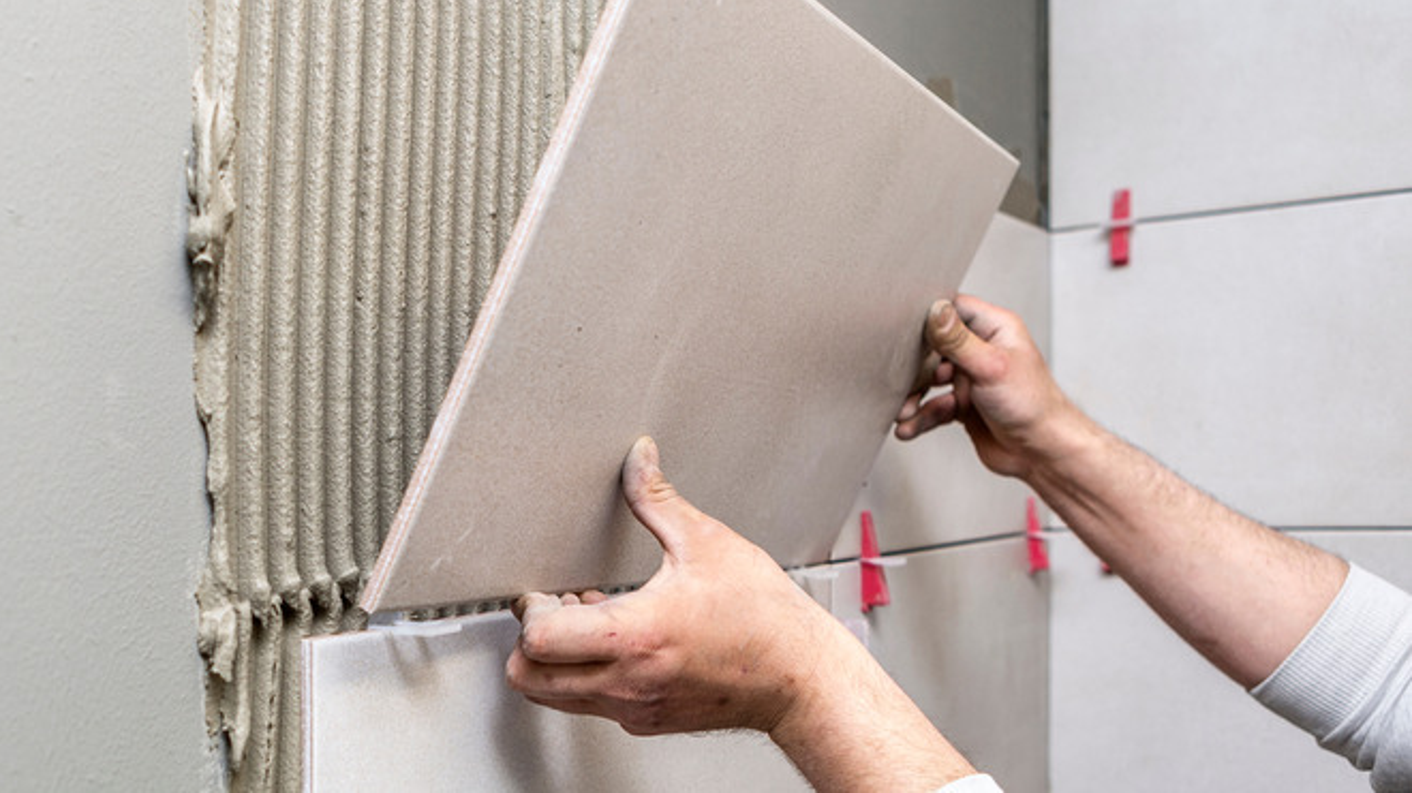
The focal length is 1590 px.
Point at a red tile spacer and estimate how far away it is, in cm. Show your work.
Location: (871, 567)
Opposite edges: (867, 511), (876, 605)
Span in the image = √((876 − 867)² + (605 − 511)²) = 94 px
Actual span ≈ 6.4 cm
Distance = focal length × actual span / span in the image = 1590 × 6.4 / 94 = 108.3 cm
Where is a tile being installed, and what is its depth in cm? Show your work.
Location: (698, 285)
Opposite edges: (505, 593), (846, 28)
Span in the image = √((846 − 505)² + (593 − 28)²) = 660 px
Actual span ≈ 29.3 cm
Distance = focal length × actual span / span in the image = 1590 × 29.3 / 660 = 70.6 cm
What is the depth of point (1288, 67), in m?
1.28
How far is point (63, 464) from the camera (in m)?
0.63
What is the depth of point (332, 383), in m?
0.71
